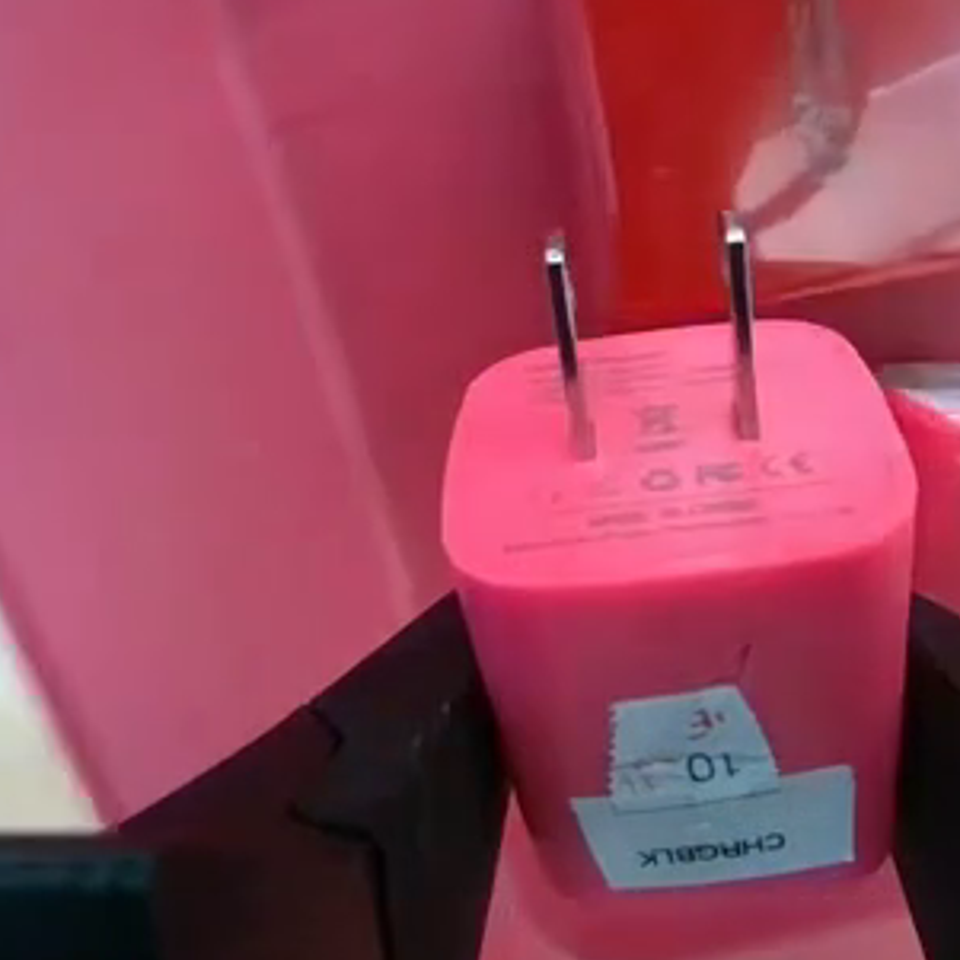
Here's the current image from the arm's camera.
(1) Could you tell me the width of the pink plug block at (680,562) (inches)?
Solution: 1.2 inches
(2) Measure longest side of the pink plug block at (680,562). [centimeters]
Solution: 4.6 centimeters
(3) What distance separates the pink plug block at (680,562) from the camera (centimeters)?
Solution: 7.0 centimeters
